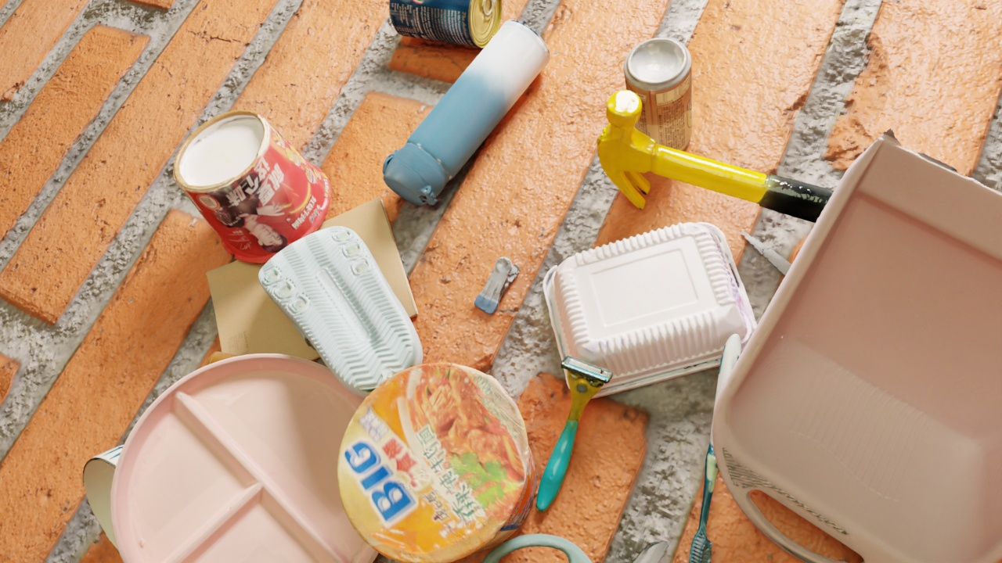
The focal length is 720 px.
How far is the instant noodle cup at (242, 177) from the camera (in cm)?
75.6
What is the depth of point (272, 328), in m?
0.744
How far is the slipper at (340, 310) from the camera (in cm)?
67.9
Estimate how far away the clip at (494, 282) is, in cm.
69.2
